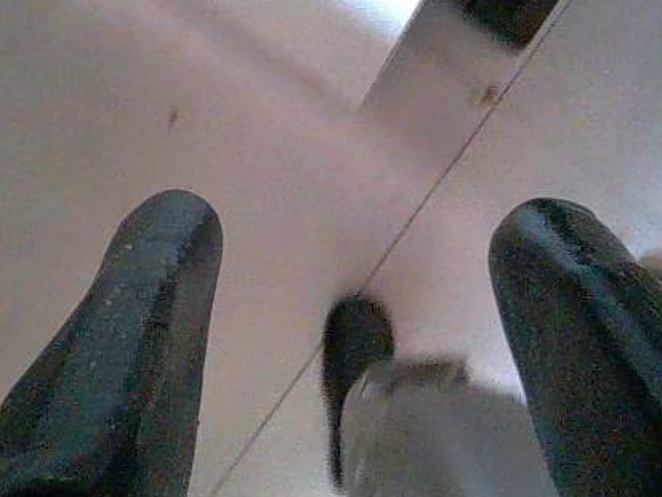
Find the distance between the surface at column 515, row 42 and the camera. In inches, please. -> 24.1 in
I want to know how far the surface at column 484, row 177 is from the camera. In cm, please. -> 63.1 cm
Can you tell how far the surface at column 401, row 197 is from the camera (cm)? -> 63.4 cm
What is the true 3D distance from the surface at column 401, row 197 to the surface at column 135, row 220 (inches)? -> 21.8 in
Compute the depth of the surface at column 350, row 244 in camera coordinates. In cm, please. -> 63.4 cm
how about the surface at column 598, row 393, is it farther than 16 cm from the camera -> No
